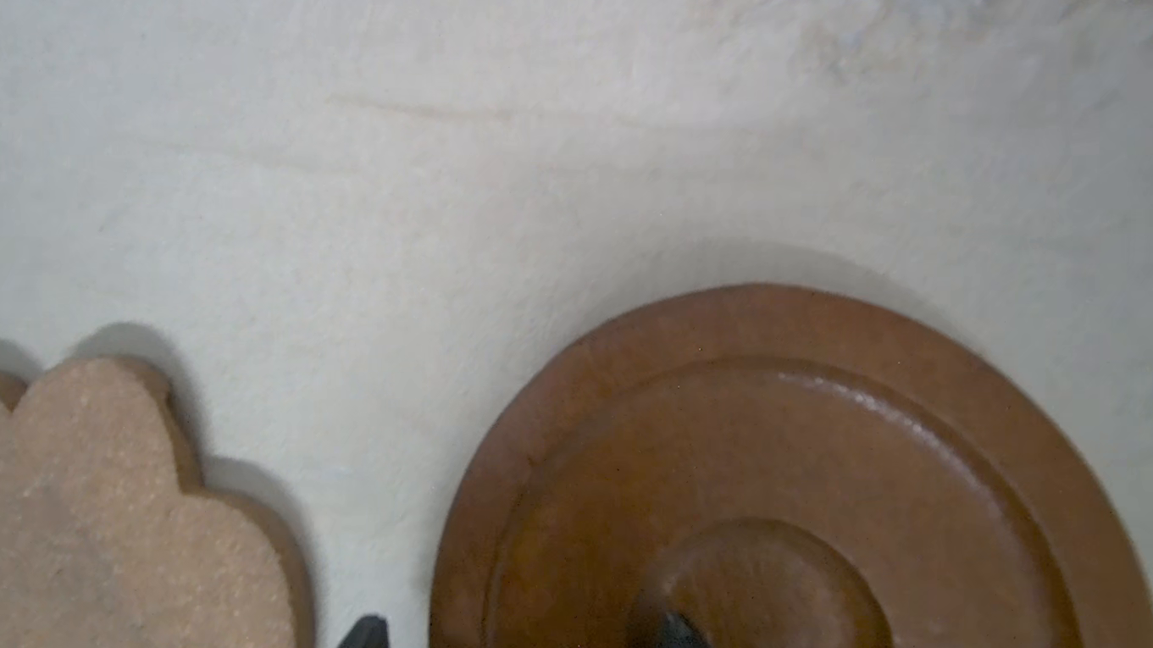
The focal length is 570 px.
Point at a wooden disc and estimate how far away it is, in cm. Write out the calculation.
Pixel: (764, 462)
Edges: (437, 565), (1138, 565)
Apparent size = 1138 - 437 = 701 px
Real size ~ 10.5 cm
Depth = focal length * real size / apparent size = 570 * 10.5 / 701 = 8.5 cm
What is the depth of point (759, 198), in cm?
10.5
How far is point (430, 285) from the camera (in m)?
0.113
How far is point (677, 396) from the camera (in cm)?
9.5
